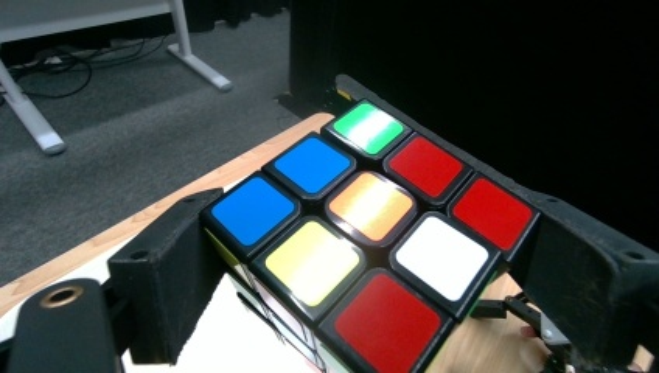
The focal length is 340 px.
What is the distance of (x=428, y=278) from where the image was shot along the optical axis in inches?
2.67

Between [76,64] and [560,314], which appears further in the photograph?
[76,64]

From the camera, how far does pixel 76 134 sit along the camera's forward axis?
4.431 ft

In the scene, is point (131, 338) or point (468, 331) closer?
point (131, 338)

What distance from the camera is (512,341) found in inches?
14.64

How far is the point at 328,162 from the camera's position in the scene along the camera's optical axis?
8.5 centimetres

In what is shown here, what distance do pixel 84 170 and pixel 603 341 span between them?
1.52 m

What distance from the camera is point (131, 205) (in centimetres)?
116.2

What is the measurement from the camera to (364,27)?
1535mm

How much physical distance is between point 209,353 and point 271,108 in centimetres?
147.0

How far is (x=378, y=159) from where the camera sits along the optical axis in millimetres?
85

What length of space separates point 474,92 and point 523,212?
1237mm

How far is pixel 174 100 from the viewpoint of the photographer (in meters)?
1.59

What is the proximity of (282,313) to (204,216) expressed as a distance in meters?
0.03

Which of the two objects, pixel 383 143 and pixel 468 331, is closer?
pixel 383 143

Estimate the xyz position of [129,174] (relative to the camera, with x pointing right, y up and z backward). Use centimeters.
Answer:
(-74.8, 4.5, -125.4)

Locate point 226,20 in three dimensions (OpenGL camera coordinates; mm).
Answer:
(-694, 1112, -2247)
